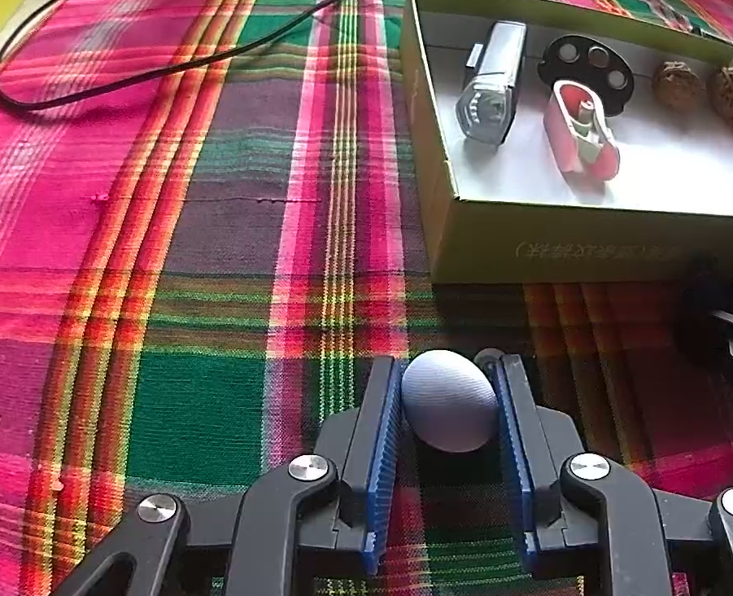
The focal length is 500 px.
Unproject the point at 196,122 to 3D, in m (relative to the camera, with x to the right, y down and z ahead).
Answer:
(-0.071, -0.068, 0.187)

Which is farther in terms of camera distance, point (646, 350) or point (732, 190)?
point (732, 190)

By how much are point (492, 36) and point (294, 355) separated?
6.14 inches

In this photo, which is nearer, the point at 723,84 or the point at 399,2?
the point at 723,84

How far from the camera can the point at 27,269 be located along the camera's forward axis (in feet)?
0.47

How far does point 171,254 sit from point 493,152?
12.2 cm

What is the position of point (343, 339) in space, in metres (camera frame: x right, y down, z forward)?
(-0.006, 0.011, 0.139)

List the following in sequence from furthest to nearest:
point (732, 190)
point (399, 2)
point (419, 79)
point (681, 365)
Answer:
point (399, 2), point (732, 190), point (419, 79), point (681, 365)

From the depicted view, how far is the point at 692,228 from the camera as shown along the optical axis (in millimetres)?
127

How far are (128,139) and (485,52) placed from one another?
0.15 metres

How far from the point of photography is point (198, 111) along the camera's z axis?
0.19 meters

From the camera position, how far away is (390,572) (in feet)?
0.34

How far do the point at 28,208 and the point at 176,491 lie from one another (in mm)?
120

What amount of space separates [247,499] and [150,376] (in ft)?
0.23

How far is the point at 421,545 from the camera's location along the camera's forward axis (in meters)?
0.11

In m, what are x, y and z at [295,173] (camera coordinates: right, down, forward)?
(-0.026, -0.044, 0.173)

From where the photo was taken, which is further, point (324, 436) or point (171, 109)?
point (171, 109)

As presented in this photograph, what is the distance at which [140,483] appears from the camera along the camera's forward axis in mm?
113

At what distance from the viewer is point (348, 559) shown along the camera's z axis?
0.224 feet

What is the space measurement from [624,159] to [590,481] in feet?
0.54

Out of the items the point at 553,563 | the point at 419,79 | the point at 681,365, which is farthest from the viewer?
the point at 419,79

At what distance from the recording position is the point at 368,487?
0.08 meters

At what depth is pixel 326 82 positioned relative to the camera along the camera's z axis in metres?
0.20
